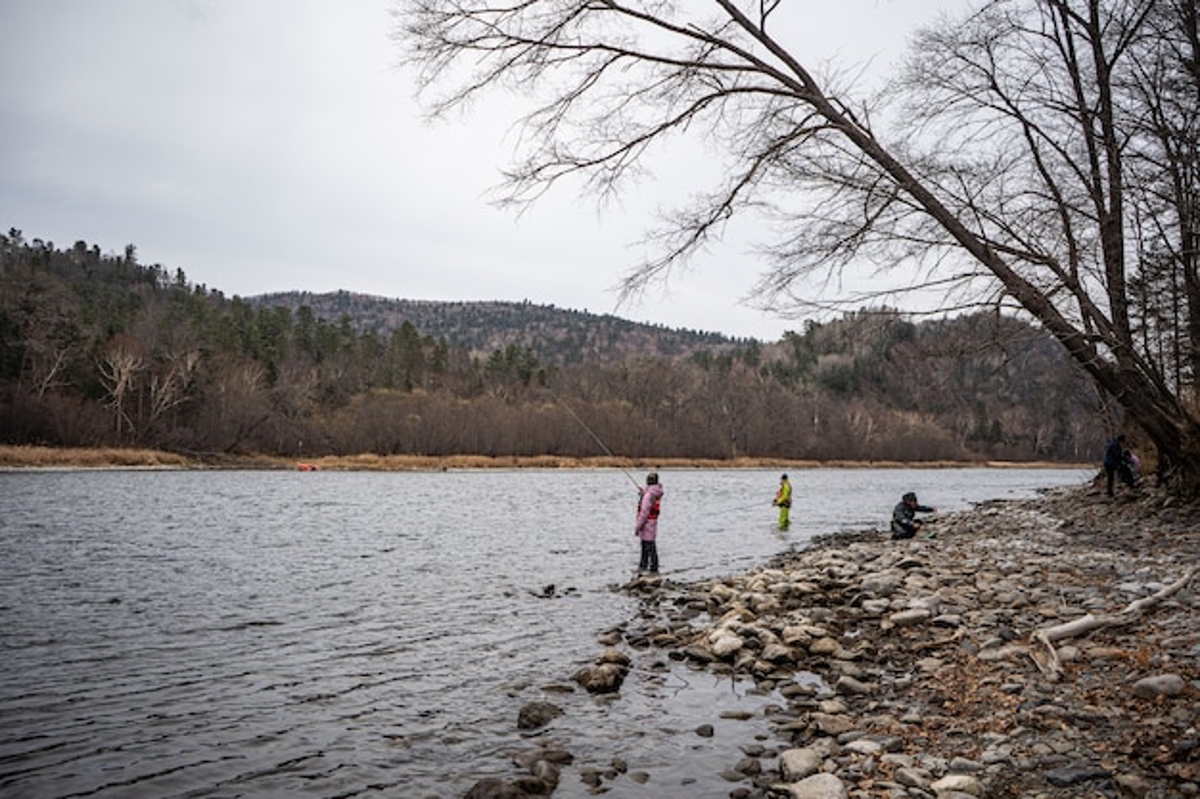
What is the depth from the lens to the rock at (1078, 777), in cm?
455.5
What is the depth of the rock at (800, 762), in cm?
553.1
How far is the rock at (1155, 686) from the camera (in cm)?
531.6
